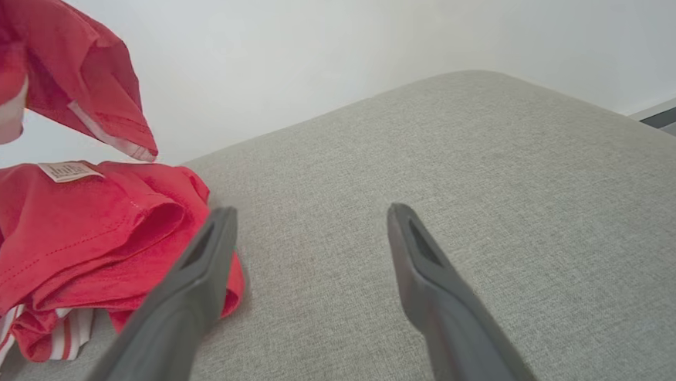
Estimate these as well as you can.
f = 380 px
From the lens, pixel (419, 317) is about 8.3 centimetres away.
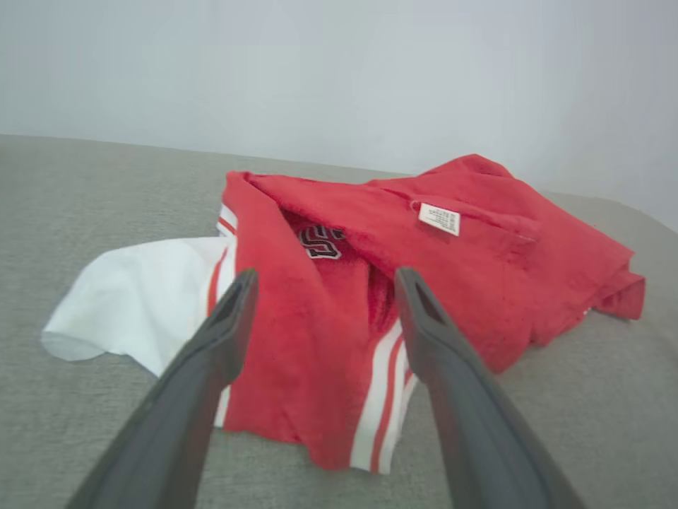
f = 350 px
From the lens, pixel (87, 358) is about 15.9 centimetres away.
